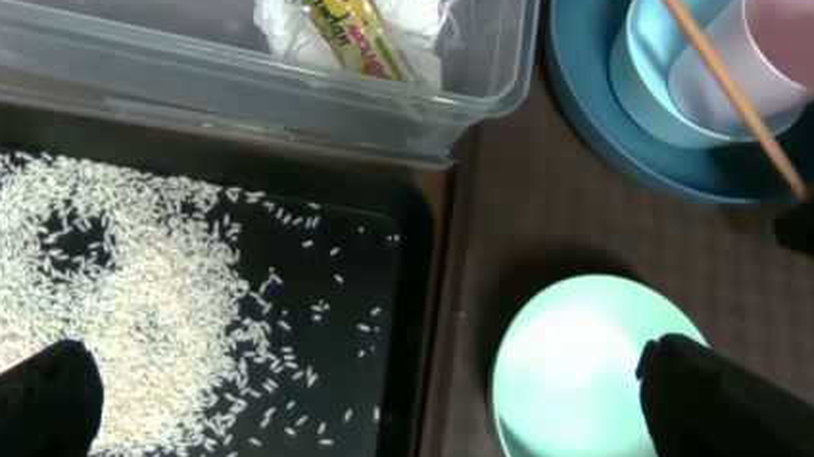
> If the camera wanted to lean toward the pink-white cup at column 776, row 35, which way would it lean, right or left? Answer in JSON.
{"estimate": "right"}
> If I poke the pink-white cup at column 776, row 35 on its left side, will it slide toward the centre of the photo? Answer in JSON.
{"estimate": "no"}
